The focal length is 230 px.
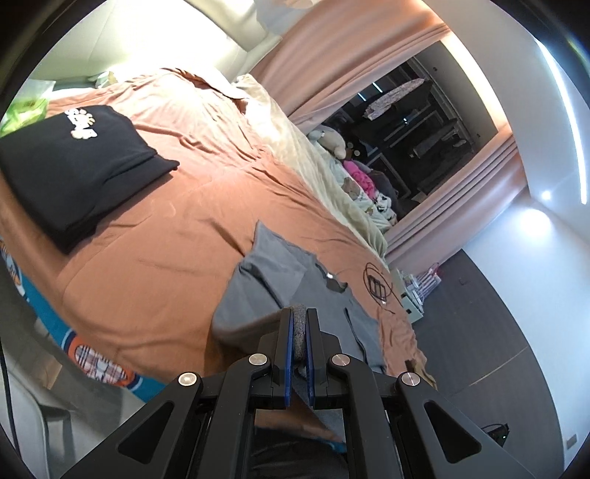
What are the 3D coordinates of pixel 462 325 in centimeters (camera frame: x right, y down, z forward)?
(148.2, 63.3, 157.3)

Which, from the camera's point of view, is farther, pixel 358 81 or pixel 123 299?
pixel 358 81

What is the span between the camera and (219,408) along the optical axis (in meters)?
0.05

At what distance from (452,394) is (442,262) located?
140.3 centimetres

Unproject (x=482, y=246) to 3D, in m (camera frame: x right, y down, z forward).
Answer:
(1.993, -0.092, 1.850)

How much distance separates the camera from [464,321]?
1.58m

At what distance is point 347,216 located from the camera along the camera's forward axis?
1480 mm

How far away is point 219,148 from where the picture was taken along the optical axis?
714mm

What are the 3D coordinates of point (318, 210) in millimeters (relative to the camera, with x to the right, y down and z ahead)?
(102, -210, 1054)

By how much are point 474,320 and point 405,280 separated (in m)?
0.80

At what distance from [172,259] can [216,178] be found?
0.36m

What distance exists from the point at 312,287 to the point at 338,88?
5.132 ft

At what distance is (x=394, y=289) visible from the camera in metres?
1.24

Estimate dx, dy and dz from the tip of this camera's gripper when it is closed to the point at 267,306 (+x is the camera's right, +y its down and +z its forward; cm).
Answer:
(-5.6, 6.4, 29.8)

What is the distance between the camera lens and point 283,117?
1252mm

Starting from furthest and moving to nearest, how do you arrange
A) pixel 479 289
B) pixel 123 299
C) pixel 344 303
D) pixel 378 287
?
pixel 479 289
pixel 378 287
pixel 344 303
pixel 123 299

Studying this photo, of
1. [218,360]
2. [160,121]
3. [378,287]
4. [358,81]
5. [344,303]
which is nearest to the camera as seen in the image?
[218,360]

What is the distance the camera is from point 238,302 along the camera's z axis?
0.38m

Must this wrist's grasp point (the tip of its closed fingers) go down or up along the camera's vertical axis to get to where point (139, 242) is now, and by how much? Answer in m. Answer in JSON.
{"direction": "up", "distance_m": 0.055}

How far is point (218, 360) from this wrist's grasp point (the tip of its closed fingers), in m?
0.22

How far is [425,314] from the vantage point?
1.98 meters

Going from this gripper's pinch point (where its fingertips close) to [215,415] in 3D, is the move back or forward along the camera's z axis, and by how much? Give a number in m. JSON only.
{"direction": "back", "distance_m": 0.081}

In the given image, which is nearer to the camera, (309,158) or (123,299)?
(123,299)

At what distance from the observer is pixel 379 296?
3.520ft

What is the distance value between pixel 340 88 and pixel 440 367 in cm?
240.4

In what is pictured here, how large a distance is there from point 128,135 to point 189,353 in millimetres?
453

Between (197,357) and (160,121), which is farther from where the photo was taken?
(160,121)
